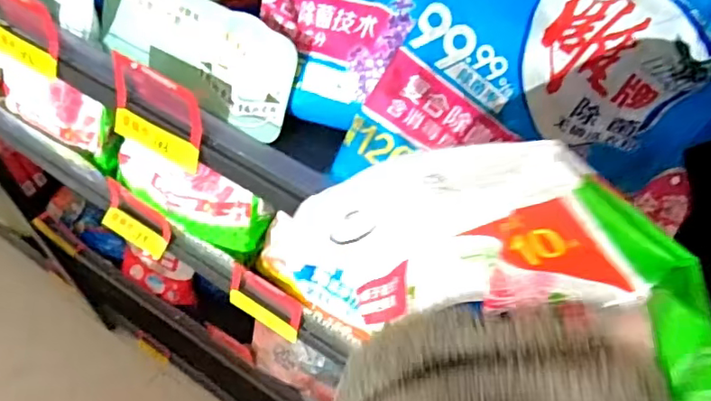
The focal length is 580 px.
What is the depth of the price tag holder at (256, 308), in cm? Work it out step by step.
Opposite edges: (230, 279), (300, 325)
Physical size ≈ 9.9 cm
Size in pixels = √((300 - 230)² + (325 - 279)²) = 84 px
Distance from the camera = focal length · physical size / size in pixels = 580 · 9.9 / 84 = 68.4 cm
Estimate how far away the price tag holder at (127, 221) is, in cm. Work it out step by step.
Opposite edges: (107, 186), (171, 233)
Physical size ≈ 10.3 cm
Size in pixels = √((171 - 107)² + (233 - 186)²) = 79 px
Distance from the camera = focal length · physical size / size in pixels = 580 · 10.3 / 79 = 75.6 cm
